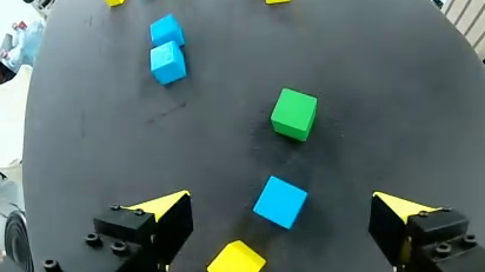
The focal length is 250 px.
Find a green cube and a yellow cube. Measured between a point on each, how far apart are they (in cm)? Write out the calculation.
Green cube: at (293, 114), depth ≈ 19.6 cm
Yellow cube: at (238, 264), depth ≈ 15.1 cm
Gap in the image plane ≈ 11.5 cm
Depth gap = 19.6 − 15.1 = 4.5 cm
Total distance = √(gap in the image plane² + depth gap²) = √(11.5² + 4.5²) = 12.3 cm
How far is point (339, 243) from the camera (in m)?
0.177
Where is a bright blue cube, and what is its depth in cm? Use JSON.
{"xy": [167, 59], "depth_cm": 23.1}
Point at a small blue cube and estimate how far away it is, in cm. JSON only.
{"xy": [280, 203], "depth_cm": 16.9}
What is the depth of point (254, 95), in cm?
24.0
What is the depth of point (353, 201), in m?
0.191
